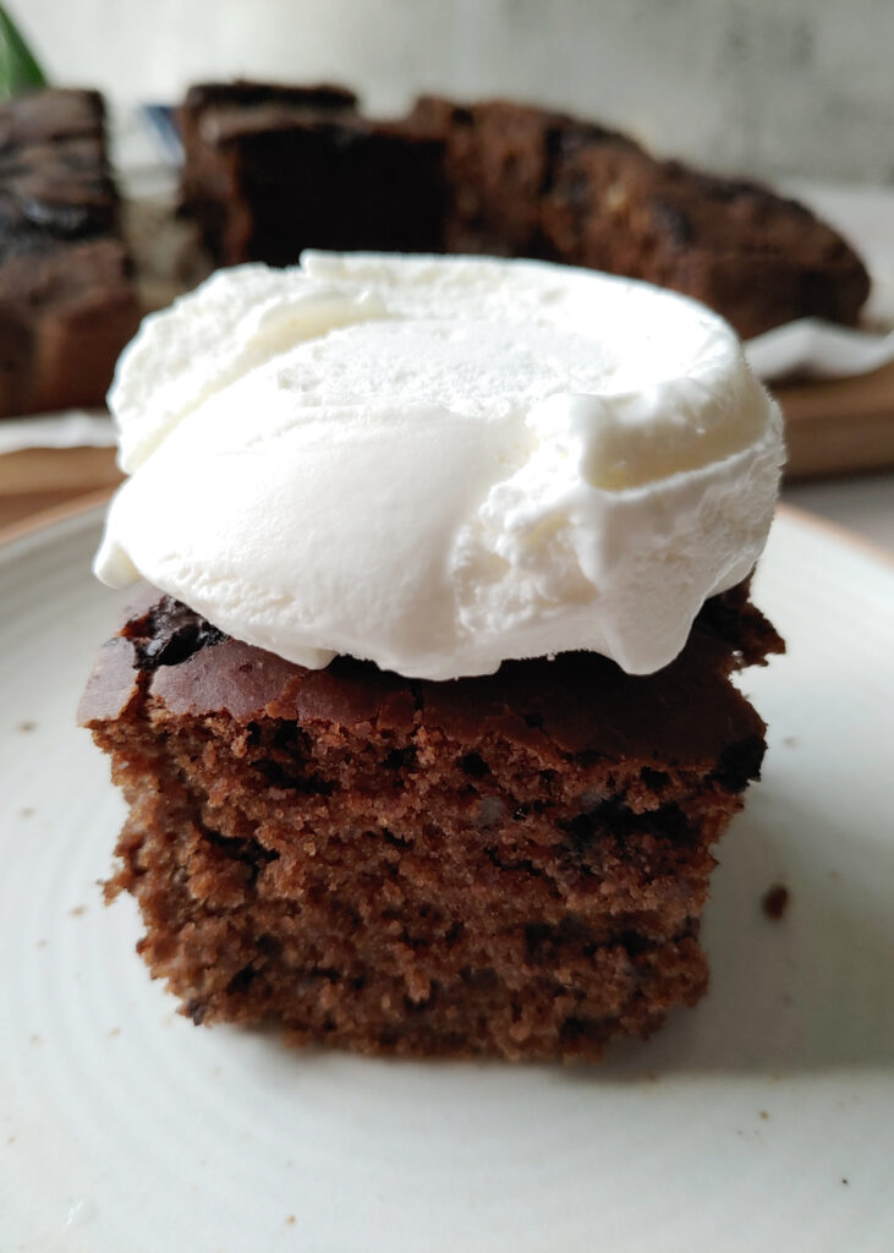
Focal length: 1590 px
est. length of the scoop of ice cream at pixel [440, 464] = 2.2 inches
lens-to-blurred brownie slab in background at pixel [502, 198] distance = 13.8 inches
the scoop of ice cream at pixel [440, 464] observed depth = 5.3 inches
